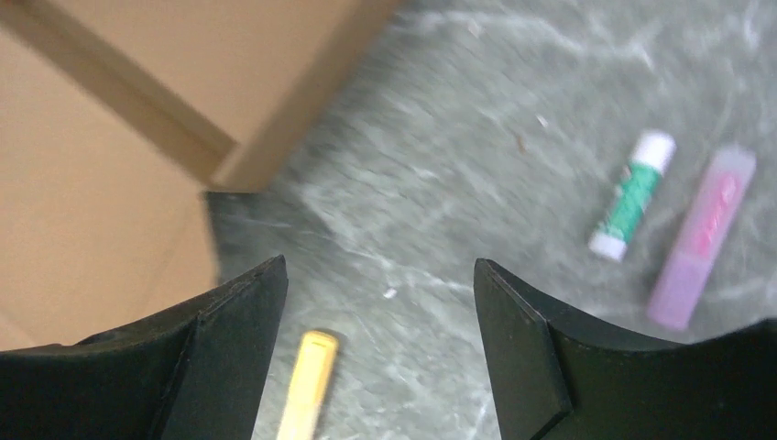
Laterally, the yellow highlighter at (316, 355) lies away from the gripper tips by 1.8 in to the left.
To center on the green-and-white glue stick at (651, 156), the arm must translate right.
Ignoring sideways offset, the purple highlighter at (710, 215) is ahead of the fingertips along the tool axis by 2.9 in.
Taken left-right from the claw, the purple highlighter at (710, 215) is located 7.8 in to the right.
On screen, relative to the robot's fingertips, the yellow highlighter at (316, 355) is lower.
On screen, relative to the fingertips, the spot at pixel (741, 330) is lower.
